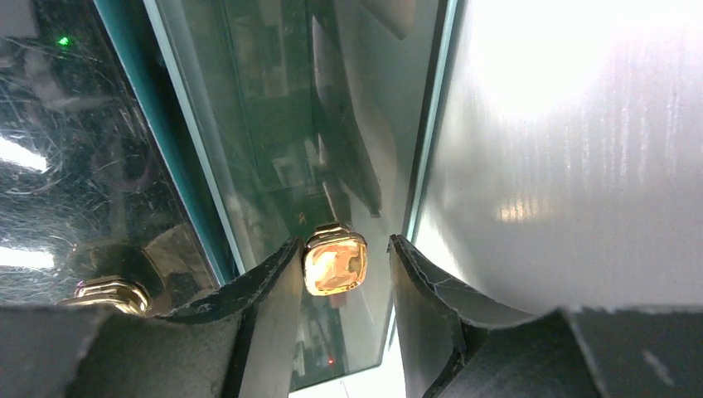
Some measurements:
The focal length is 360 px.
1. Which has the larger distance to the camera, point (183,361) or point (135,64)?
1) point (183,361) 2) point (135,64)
2) point (135,64)
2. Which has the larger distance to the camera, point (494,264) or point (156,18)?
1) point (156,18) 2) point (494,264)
2) point (494,264)
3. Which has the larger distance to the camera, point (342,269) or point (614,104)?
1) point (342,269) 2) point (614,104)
1) point (342,269)
